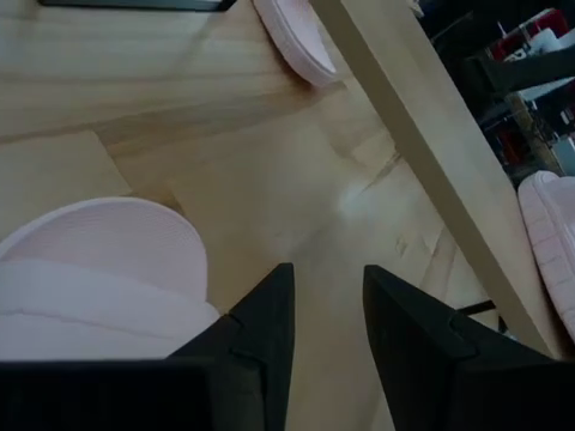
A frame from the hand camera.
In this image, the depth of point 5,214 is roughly 17.2 centimetres.
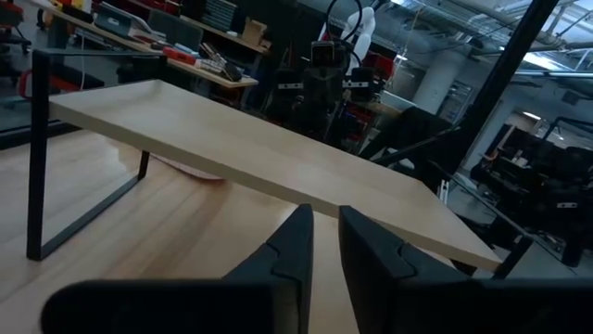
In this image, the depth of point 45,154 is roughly 23.3 centimetres.
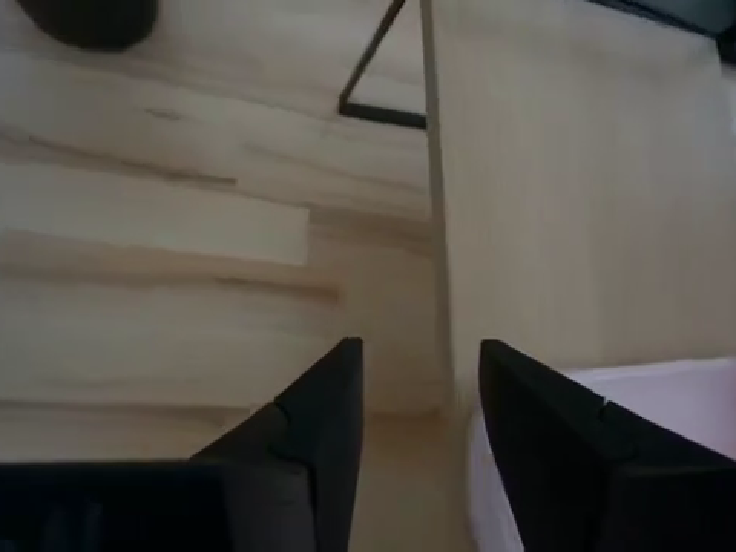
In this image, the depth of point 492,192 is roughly 21.7 centimetres.
